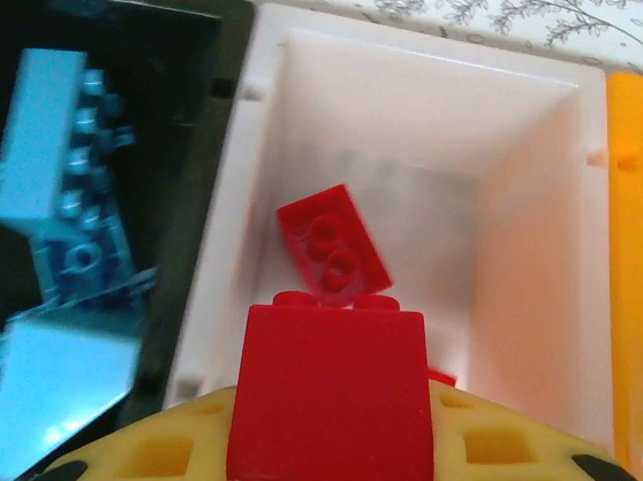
<question>i need the depth for the black bin at x=122, y=7
[A] 14.6 centimeters
[B] 23.3 centimeters</question>
<answer>A</answer>
<question>what depth is the orange-yellow bin at x=641, y=307 at
[A] 21.0 centimeters
[B] 13.1 centimeters</question>
<answer>B</answer>
<question>Depth reading at the loose red brick at x=332, y=243?
[A] 18.5 centimeters
[B] 39.1 centimeters</question>
<answer>A</answer>
<question>If you stretched a string from the orange-yellow bin at x=641, y=307 straight to the loose red brick at x=332, y=243, how long would it be?
[A] 17.6 centimeters
[B] 6.4 centimeters
[C] 29.2 centimeters
[D] 10.6 centimeters</question>
<answer>D</answer>
<question>I'd like the distance from the camera to the white bin at x=410, y=53.
[A] 28.7 centimeters
[B] 14.9 centimeters</question>
<answer>B</answer>
